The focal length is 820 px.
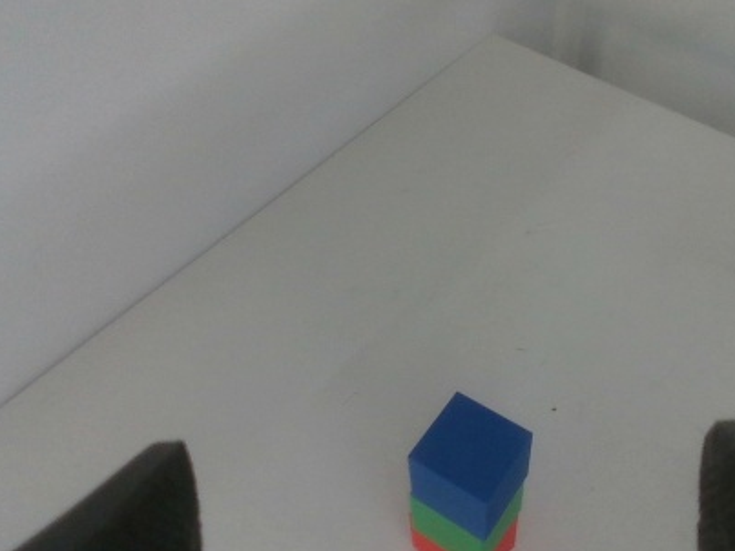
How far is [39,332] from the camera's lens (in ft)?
2.17

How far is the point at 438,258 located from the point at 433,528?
29.4cm

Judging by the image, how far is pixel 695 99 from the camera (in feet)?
3.16

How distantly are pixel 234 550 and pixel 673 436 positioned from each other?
0.33 metres

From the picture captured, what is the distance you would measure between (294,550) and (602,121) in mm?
532

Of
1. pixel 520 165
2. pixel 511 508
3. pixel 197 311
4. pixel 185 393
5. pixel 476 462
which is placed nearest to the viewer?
pixel 476 462

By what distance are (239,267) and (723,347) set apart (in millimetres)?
423

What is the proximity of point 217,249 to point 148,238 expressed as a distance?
9.3 centimetres

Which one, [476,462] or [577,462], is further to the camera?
[577,462]

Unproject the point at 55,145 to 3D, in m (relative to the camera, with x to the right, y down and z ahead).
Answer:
(-0.215, -0.090, 0.596)

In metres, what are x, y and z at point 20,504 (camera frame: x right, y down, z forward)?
(-0.255, 0.169, 0.633)

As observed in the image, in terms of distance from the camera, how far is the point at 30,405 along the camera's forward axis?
689mm

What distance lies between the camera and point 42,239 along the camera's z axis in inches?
24.54

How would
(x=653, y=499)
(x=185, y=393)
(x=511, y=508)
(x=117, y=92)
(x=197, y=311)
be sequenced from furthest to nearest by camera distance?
(x=197, y=311) > (x=185, y=393) > (x=117, y=92) > (x=653, y=499) > (x=511, y=508)

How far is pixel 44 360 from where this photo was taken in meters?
0.68

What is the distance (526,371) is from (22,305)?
0.39m

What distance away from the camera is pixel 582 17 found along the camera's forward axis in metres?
1.01

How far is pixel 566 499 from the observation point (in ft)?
1.90

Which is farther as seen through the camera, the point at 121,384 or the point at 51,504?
the point at 121,384

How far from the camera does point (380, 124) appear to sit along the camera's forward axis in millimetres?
876

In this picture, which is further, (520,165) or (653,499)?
(520,165)

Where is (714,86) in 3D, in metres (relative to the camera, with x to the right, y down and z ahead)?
(0.401, -0.219, 0.935)

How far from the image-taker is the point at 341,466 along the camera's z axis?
0.62m
